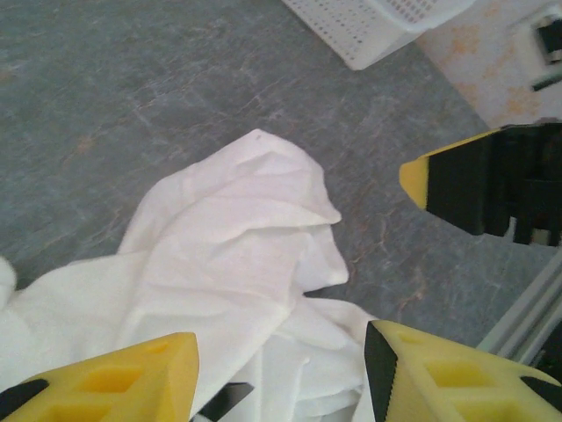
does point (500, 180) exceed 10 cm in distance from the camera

yep

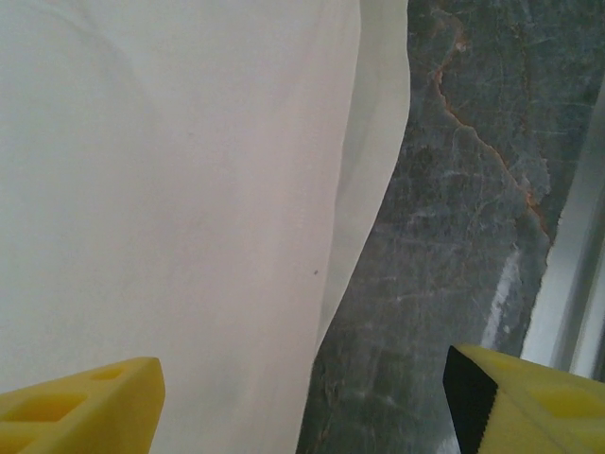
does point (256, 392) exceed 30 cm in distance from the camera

nope

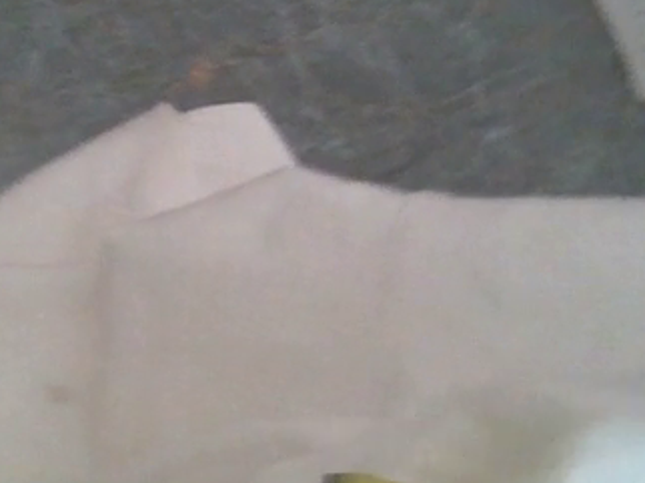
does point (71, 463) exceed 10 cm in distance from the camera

yep

